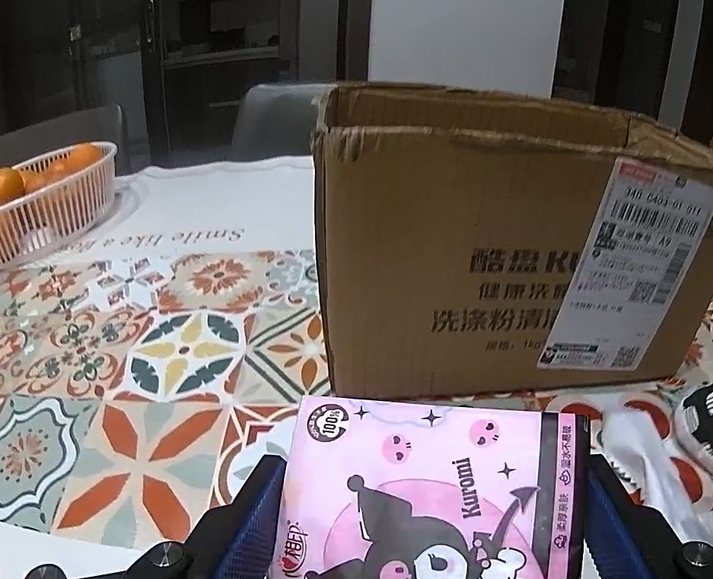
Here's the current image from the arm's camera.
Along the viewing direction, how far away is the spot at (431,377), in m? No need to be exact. roughly 0.25 metres
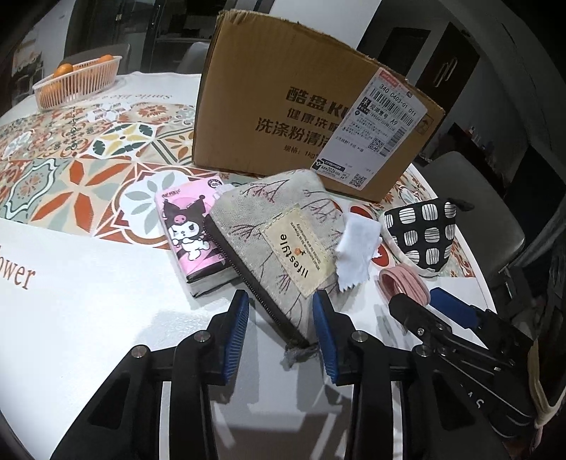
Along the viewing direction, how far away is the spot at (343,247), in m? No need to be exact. roughly 0.12 metres
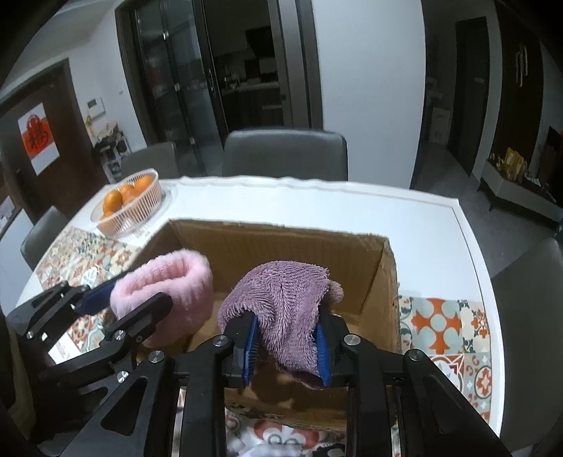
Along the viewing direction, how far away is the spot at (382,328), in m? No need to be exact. roughly 0.14 metres
